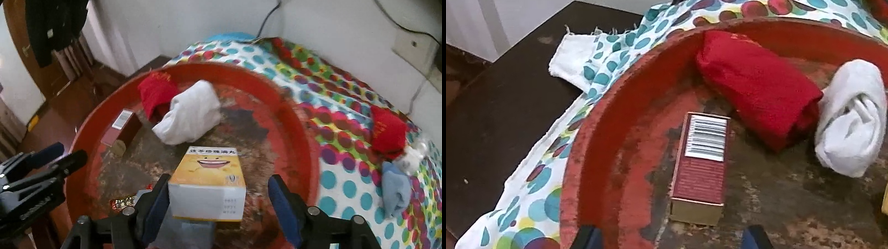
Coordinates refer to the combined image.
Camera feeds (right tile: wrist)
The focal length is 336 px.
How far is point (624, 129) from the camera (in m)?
0.228
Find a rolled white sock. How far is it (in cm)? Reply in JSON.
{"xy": [849, 120], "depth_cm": 18.0}
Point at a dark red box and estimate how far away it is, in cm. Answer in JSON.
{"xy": [701, 169], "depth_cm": 18.4}
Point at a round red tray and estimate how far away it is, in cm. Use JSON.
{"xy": [579, 191], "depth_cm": 16.5}
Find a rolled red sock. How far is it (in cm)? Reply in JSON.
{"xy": [759, 92], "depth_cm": 20.6}
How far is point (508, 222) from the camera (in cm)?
20.2
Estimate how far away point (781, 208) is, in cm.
20.0
